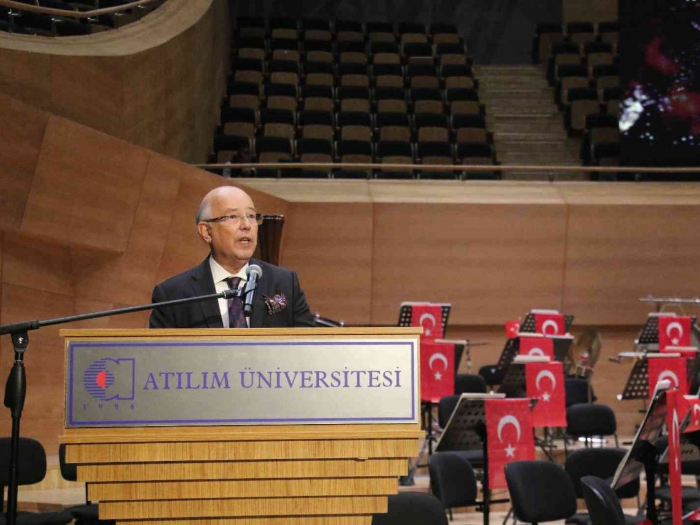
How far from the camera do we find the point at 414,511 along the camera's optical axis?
7.21 meters

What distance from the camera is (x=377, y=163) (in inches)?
915

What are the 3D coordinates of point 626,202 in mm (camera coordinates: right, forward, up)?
(3082, 22555, 666)

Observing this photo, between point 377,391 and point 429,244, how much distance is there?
1792 centimetres

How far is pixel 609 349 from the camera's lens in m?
22.7

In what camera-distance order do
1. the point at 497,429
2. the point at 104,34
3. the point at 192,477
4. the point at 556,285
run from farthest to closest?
the point at 556,285 → the point at 104,34 → the point at 497,429 → the point at 192,477

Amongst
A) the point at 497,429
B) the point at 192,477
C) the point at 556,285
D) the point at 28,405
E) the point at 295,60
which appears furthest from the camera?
the point at 295,60

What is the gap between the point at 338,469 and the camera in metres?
4.55

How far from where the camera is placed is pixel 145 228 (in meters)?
15.0

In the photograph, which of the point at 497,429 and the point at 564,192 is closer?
the point at 497,429

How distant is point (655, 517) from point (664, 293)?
13481 millimetres

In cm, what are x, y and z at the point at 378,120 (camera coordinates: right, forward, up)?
(35, 2483, 174)

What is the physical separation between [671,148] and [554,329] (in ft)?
16.8

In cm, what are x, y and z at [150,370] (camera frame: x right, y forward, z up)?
(-45, 454, -24)

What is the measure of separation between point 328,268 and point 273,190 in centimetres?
116

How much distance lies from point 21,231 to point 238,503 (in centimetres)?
820

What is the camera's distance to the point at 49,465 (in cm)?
1281

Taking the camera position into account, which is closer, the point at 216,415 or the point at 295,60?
the point at 216,415

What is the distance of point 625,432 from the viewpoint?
66.2 ft

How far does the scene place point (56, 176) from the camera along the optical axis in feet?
42.0

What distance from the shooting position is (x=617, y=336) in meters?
22.8

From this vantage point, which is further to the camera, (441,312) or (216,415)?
(441,312)

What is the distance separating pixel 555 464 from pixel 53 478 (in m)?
4.16
